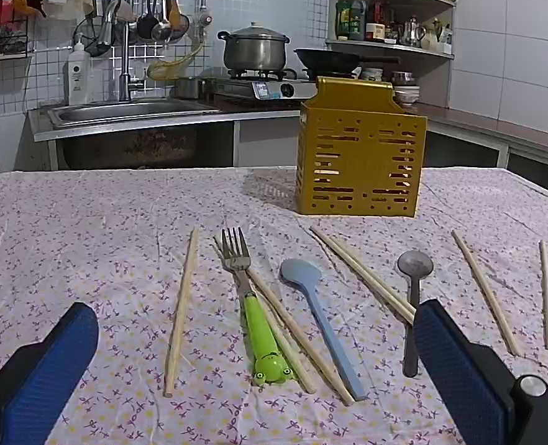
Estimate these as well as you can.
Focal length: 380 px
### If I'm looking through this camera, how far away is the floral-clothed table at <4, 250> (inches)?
12.5

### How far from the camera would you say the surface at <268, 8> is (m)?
1.701

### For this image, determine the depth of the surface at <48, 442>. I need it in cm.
15.1

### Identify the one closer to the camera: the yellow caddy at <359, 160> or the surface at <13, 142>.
yellow caddy at <359, 160>

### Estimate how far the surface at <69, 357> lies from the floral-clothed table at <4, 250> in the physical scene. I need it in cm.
31.9

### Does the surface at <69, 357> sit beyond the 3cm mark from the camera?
Yes

